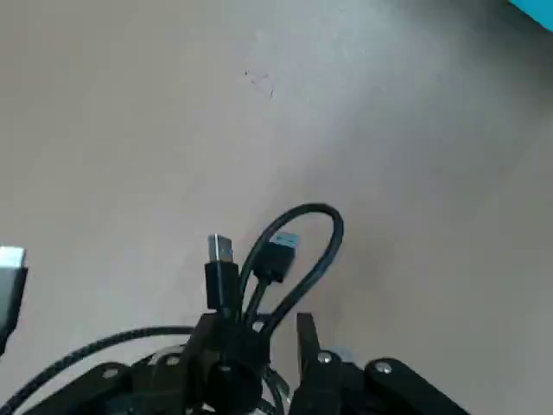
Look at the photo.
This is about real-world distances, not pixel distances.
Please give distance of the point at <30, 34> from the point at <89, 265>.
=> 0.218 metres
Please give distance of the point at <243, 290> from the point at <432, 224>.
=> 0.193 metres
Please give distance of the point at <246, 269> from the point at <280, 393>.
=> 0.065 metres
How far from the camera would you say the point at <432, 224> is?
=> 0.284 metres
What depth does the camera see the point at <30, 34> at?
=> 0.301 metres
